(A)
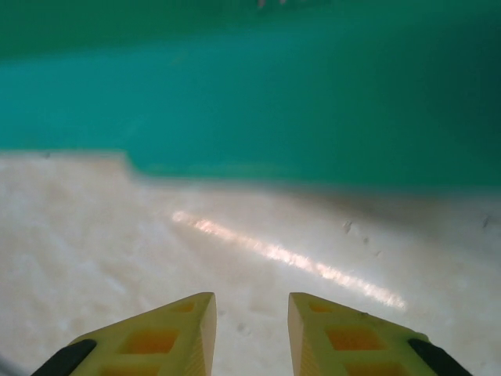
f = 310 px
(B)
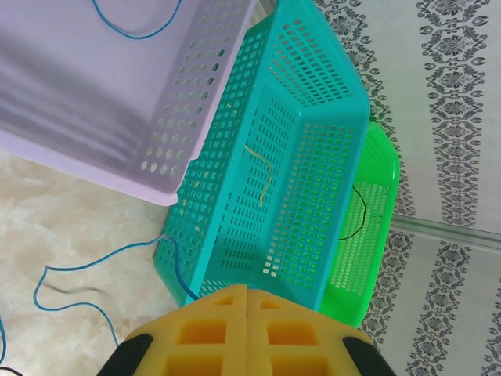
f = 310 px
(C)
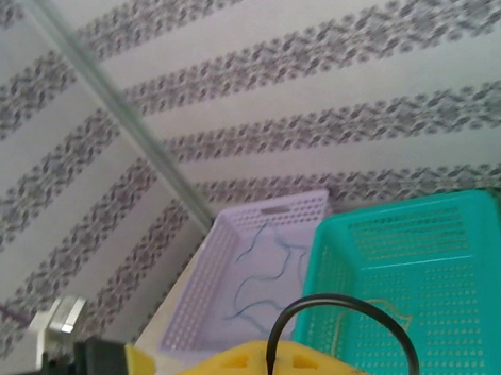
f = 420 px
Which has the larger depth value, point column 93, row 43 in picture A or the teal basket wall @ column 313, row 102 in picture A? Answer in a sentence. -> The more distant is point column 93, row 43 in picture A.
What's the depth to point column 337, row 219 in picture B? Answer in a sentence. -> The depth is 44.9 cm.
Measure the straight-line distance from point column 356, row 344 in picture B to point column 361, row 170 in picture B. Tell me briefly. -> Just about 67.6 cm.
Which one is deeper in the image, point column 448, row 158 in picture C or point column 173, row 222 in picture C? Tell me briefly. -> Farther: point column 173, row 222 in picture C
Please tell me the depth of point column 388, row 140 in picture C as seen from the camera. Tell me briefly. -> Close to 65.3 cm.
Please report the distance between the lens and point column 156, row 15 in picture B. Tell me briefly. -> 29.6 cm, roughly.
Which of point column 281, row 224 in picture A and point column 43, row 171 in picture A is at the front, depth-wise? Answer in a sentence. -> Point column 281, row 224 in picture A is closer to the camera.
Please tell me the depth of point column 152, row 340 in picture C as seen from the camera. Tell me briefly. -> Maybe 83.6 cm.
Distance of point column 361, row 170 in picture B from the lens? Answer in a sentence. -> It's 69.0 cm away.
